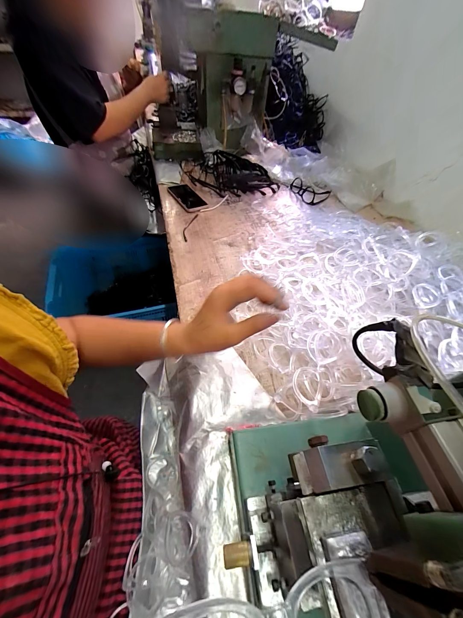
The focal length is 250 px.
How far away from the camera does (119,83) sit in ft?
3.246

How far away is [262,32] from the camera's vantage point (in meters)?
0.872

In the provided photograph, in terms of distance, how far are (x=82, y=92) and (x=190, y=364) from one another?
3.184 feet

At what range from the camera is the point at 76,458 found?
268 millimetres

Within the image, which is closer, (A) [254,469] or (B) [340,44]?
(A) [254,469]

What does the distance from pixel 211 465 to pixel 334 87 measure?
5.986 ft

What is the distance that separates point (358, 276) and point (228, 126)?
90.7cm

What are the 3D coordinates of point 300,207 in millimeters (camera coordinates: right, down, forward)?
(259, -378, 925)

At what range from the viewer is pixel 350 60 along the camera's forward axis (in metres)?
1.179

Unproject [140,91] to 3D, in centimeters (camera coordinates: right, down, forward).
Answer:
(-31.9, -76.0, 86.8)

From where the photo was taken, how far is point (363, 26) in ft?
3.412

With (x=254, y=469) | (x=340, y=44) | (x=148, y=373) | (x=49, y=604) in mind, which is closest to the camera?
(x=49, y=604)

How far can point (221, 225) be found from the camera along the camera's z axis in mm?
813

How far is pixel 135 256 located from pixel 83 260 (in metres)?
0.293

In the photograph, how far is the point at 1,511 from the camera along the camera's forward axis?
0.187 m

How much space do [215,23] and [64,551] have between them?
1277 millimetres

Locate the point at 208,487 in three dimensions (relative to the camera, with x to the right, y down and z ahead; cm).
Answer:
(-3.2, 25.3, 35.2)

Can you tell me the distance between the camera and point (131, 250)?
146.9 cm

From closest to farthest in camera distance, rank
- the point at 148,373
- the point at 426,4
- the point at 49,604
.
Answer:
the point at 49,604 < the point at 148,373 < the point at 426,4

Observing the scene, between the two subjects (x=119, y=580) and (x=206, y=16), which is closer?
(x=119, y=580)

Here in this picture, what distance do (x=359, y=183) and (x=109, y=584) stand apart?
1353 millimetres

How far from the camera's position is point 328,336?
1.542 feet

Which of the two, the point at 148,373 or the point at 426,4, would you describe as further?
the point at 426,4
